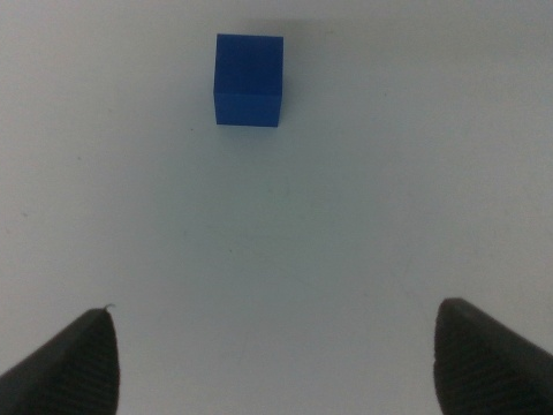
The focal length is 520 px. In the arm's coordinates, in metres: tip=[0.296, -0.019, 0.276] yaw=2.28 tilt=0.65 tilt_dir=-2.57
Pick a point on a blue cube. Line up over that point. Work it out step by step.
Blue cube: at (248, 78)
Where the gripper would land: (233, 355)
Error right in the picture ≈ 0.011 m
Error up in the picture ≈ 0.189 m
Picture right, in the arm's axes = (cos(yaw), sin(yaw)) = (cos(2.28), sin(2.28)) = (-0.651, 0.759)
Picture up, in the arm's axes = (-sin(yaw), cos(yaw)) = (-0.759, -0.651)
Move = error right × picture right + error up × picture up = 0.011 × (-0.651, 0.759) + 0.189 × (-0.759, -0.651) = (-0.151, -0.115) m
Goal = tip + move = (0.296, -0.019) + (-0.151, -0.115) = (0.145, -0.134) m
Distance to move = √((-0.151)² + (-0.115)²) = 0.190 m
Lined up before the move (within 0.02 m)? 0.190 ≥ 0.02, so no
